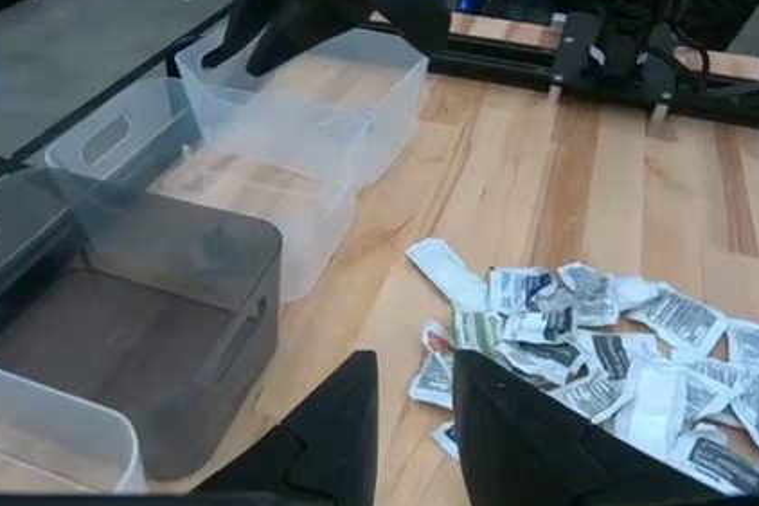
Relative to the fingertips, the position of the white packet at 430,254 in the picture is higher.
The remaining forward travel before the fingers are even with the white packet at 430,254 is 32.9 cm.
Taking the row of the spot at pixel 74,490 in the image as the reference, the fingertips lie above it.
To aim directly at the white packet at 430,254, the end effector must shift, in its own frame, down.
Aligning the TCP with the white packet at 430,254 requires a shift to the right.
